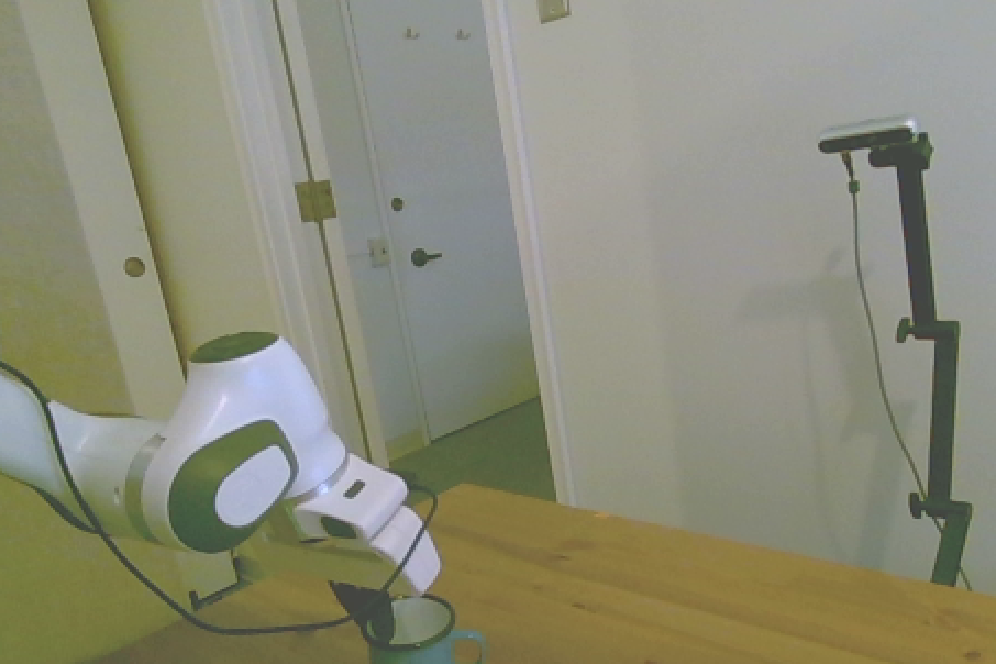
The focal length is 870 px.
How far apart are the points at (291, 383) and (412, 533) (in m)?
0.16
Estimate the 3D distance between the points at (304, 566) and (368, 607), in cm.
7.2
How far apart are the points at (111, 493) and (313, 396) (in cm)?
16.1
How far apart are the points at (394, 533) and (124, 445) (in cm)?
21.7
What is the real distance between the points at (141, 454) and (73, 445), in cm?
6.7
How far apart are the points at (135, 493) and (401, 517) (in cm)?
20.8
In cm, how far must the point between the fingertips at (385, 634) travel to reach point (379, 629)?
2.7
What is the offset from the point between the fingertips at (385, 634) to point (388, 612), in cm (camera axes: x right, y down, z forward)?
0.7, -2.7, -2.0
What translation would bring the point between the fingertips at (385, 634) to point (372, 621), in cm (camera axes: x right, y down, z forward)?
-0.6, -2.1, -2.9
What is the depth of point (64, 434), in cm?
65.2
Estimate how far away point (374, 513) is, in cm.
72.3
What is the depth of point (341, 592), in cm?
83.4
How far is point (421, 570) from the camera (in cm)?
75.7
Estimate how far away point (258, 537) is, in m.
0.82
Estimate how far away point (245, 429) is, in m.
0.65
